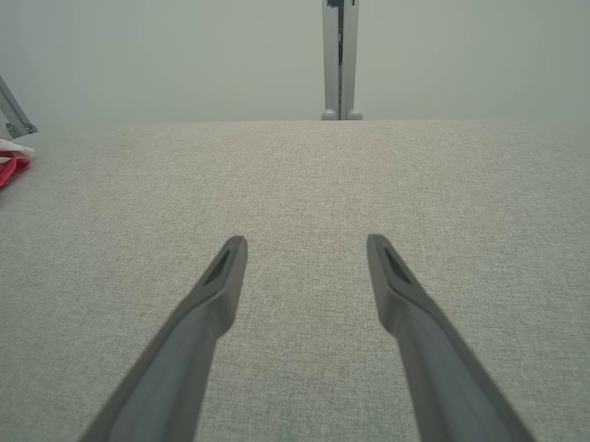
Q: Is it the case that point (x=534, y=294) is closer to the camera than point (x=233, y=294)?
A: No.
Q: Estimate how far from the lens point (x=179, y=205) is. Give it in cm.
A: 31.0cm.
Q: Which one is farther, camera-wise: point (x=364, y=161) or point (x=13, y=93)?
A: Point (x=13, y=93).
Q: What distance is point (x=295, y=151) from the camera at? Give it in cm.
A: 37.4cm.
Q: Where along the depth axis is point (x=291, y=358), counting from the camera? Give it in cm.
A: 19.5cm.
